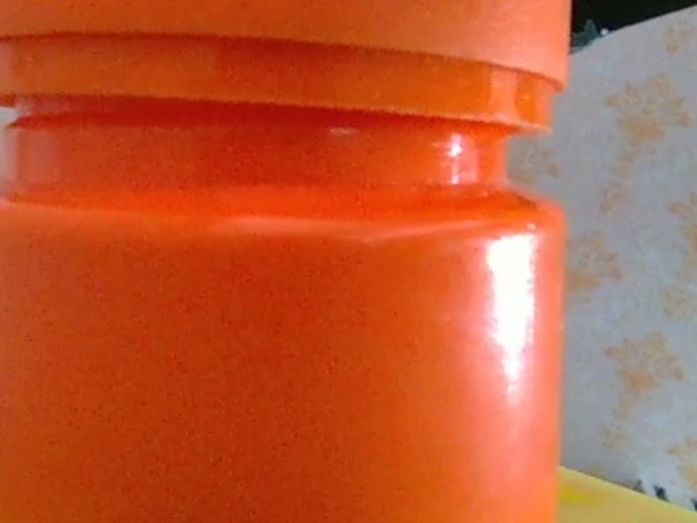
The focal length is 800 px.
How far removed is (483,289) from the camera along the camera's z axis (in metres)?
0.054

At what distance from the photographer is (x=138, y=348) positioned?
0.048 m

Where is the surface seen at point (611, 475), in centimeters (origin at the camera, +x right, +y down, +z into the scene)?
(21.0, 17.2, 68.6)

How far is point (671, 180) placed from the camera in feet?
2.000

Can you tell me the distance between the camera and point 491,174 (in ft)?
0.205

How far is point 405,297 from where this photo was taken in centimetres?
5.0

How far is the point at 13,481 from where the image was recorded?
5.2 cm

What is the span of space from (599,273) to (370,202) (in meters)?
0.615

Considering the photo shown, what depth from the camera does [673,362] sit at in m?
0.651

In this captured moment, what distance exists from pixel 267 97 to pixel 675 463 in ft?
2.294

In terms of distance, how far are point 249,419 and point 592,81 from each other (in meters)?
0.592

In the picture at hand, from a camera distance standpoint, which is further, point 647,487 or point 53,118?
point 647,487

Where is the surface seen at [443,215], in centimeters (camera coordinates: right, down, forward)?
(0.6, -0.3, 5.3)

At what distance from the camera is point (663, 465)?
0.678 m

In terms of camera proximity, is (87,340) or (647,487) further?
(647,487)
